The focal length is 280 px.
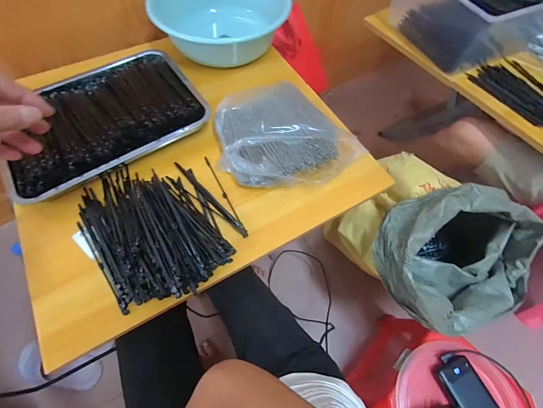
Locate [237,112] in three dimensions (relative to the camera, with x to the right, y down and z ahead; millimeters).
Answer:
(-64, -172, 529)

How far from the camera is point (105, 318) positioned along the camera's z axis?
1.313 feet

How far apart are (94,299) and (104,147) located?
0.241 meters

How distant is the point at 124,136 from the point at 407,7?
2.297 feet

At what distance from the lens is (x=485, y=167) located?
68.9 cm

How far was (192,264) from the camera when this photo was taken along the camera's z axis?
400mm

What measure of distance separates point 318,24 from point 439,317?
0.995 m

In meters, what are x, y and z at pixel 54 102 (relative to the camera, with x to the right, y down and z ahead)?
(-0.400, -0.187, 0.517)

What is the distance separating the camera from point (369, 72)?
4.074 feet

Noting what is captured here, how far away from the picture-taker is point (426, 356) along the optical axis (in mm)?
584

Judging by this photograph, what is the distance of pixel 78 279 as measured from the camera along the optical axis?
0.417m

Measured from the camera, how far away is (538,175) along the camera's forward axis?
617 millimetres

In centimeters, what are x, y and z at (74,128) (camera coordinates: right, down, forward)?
(-33.5, -12.9, 47.7)

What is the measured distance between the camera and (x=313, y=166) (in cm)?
50.1

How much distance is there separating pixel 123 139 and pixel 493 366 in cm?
84.5

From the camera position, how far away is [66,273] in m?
0.416

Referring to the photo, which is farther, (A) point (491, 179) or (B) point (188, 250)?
(A) point (491, 179)

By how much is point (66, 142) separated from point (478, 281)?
82.8cm

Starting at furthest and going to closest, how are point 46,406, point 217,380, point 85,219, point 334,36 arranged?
point 334,36
point 46,406
point 85,219
point 217,380

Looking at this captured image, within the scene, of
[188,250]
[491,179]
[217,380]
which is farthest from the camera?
[491,179]

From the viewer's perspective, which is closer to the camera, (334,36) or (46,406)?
(46,406)

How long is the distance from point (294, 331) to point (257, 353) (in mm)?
72

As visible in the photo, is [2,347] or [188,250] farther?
[2,347]
